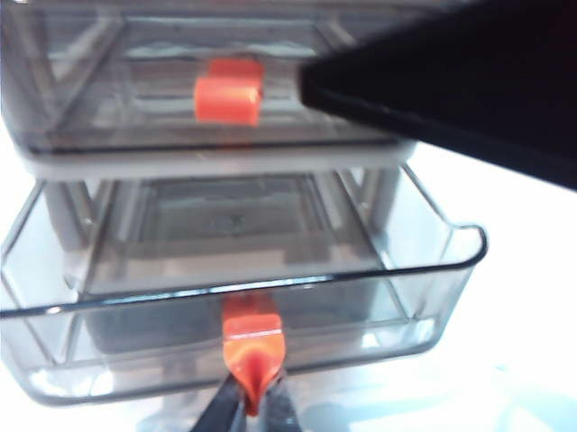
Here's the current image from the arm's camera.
Question: What's the length of the vector from the spot at (x=467, y=280) to the spot at (x=557, y=166) in centimetres? No need to be exact. Digits only.
Answer: 17

Question: In the actual world, the spot at (x=46, y=398) is how far from the spot at (x=526, y=40) in centimetres? No need to be exact. Digits only.
Answer: 21

Question: How far are the spot at (x=353, y=357) and the spot at (x=463, y=205) from each other in centimetres? No need to be exact. Digits only.
Answer: 17

Question: What depth would a depth sensor at the camera report for the spot at (x=433, y=219) in centimetres? No need to be exact. Digits only.
Answer: 30

Question: The spot at (x=467, y=280) nearer to the lens than the spot at (x=353, y=357)?
Answer: no

